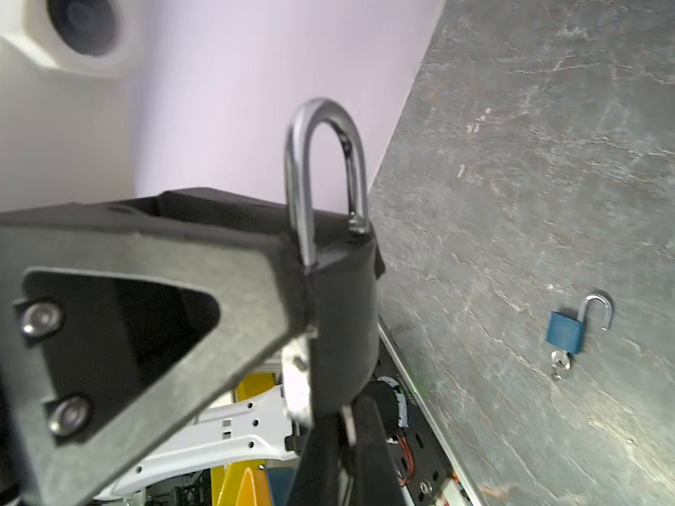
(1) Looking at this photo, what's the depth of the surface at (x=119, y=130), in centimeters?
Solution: Approximately 13.0 cm
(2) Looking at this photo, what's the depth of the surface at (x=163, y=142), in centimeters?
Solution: Approximately 50.6 cm
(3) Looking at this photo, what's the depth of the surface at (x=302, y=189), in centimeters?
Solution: Approximately 7.1 cm
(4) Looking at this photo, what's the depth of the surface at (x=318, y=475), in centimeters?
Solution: Approximately 7.2 cm
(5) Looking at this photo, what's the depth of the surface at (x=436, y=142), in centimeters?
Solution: Approximately 46.8 cm
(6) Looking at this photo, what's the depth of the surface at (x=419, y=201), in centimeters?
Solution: Approximately 48.9 cm
